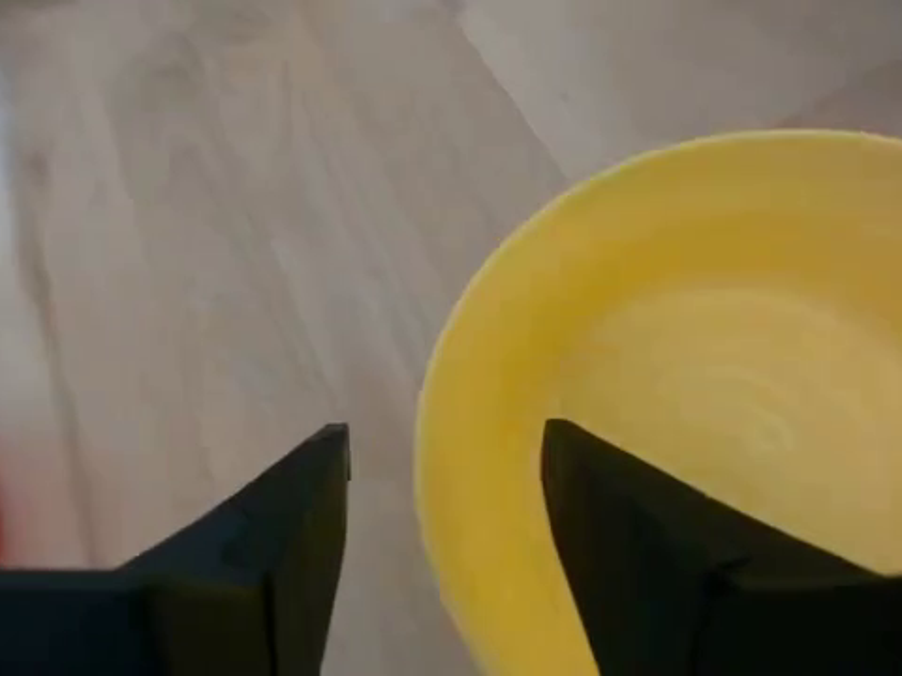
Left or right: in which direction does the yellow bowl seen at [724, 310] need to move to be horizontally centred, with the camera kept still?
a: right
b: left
b

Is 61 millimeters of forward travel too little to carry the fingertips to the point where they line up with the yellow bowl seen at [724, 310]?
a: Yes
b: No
b

